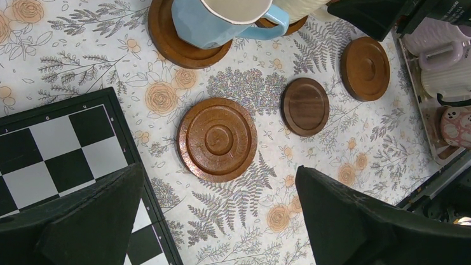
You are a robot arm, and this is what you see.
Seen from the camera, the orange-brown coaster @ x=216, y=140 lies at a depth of 35.7 cm.
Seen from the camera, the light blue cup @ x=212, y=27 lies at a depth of 25.7 cm.
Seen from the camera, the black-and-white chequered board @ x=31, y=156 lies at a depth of 26.3 cm.
